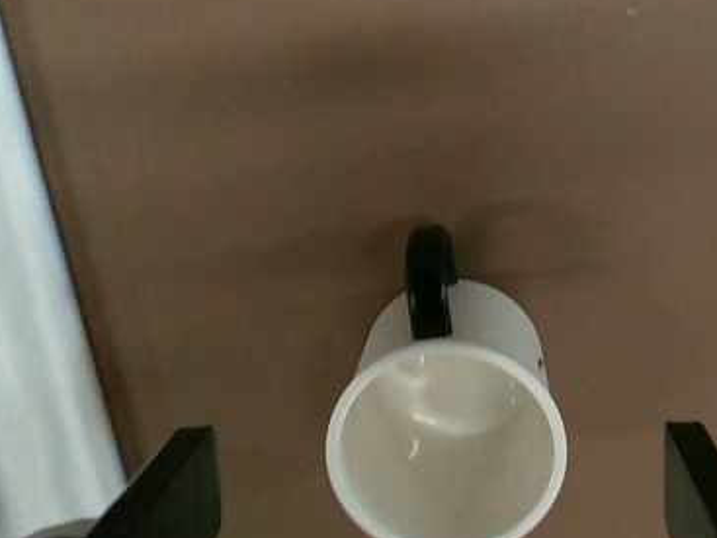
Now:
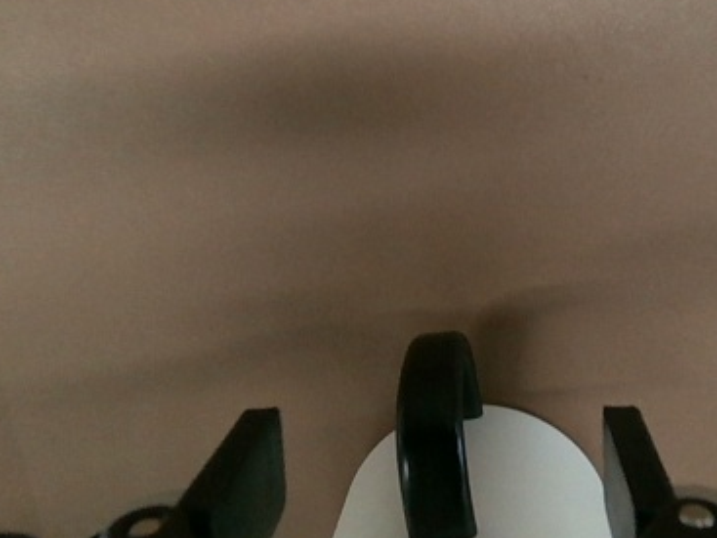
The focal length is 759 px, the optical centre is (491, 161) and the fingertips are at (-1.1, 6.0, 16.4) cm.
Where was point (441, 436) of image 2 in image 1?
[431, 279]
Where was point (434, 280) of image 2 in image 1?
[426, 196]
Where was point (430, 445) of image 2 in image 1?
[425, 286]
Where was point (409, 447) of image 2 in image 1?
[413, 286]
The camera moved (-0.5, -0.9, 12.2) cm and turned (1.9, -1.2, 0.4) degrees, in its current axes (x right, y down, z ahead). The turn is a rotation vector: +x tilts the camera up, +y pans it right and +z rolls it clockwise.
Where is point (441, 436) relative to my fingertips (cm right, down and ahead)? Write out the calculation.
In image 1: (431, 279)
Lens distortion: small
Corrected for the turn = (431, 279) rotated by (-1.9, 1.2, -0.4) degrees = (448, 305)
Disparity in y = 305 − 436 = -131 px
Pixels from centre = 305 − 161 = 144 px
Depth = (focal length × move down − pixels from centre × move ahead) / disparity = (759 × (-0.9) − 144 × 12.2) / (-131) = (-683.1 − 1756.8) / (-131) = -2439.9 / (-131) = 18.6 cm
Right of the camera = (x − centre x) × depth / focal length = (441 − 491) × 18.6 / 759 = -1.2 cm
Down from the camera = (y − centre y) × depth / focal length = (436 − 161) × 18.6 / 759 = 6.7 cm
From the fingertips = (right, down, depth) − fingertips = (-1.2, 6.7, 18.6) − (-1.1, 6.0, 16.4) = (-0.1, 0.7, 2.2) cm
If I closed now, would that point be between the fingertips? no
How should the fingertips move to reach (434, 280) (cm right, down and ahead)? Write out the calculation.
In image 1: (426, 196)
Lens distortion: small
Corrected for the turn = (426, 196) rotated by (-1.9, 1.2, -0.4) degrees = (442, 222)
Disparity in y = 222 − 280 = -58 px
Pixels from centre = 222 − 161 = 61 px
Depth = (focal length × move down − pixels from centre × move ahead) / disparity = (759 × (-0.9) − 61 × 12.2) / (-58) = (-683.1 − 744.2) / (-58) = -1427.3 / (-58) = 24.6 cm
Right of the camera = (x − centre x) × depth / focal length = (434 − 491) × 24.6 / 759 = -1.8 cm
Down from the camera = (y − centre y) × depth / focal length = (280 − 161) × 24.6 / 759 = 3.9 cm
From the fingertips = (right, down, depth) − fingertips = (-1.8, 3.9, 24.6) − (-1.1, 6.0, 16.4) = (-0.7, -2.1, 8.2) cm
If I closed now, would that point be between the fingertips? no
